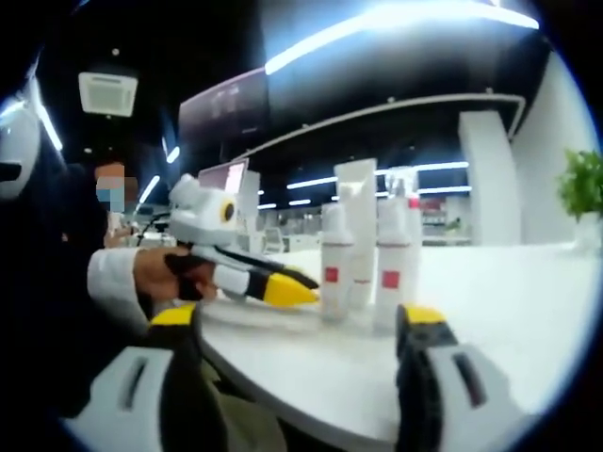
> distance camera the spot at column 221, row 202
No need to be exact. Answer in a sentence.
The spot at column 221, row 202 has a depth from the camera of 0.2 m.
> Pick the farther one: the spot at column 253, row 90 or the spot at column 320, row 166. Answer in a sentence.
Of the two, the spot at column 253, row 90 and the spot at column 320, row 166, the farther is the spot at column 320, row 166.
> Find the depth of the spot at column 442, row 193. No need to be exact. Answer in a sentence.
The spot at column 442, row 193 has a depth from the camera of 4.3 m.
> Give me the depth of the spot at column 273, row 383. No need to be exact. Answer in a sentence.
From the lens, the spot at column 273, row 383 is about 0.1 m away.
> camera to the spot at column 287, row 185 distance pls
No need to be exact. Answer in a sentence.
Measured from the camera, the spot at column 287, row 185 is 5.2 m away.
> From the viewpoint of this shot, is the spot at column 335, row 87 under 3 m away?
yes
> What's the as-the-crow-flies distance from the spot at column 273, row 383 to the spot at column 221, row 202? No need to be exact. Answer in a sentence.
The distance separating the spot at column 273, row 383 and the spot at column 221, row 202 is roughly 0.2 m.
